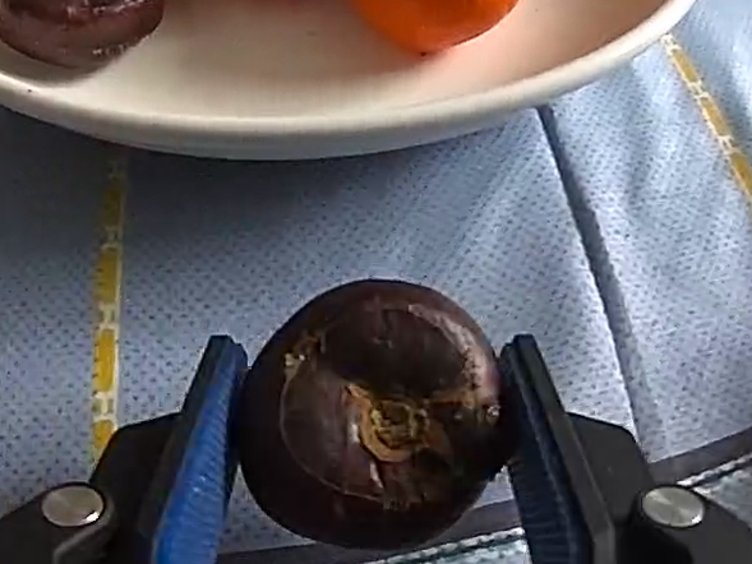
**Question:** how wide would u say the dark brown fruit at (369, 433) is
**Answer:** ~36 mm.

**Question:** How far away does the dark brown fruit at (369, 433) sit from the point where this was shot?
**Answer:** ~103 mm.

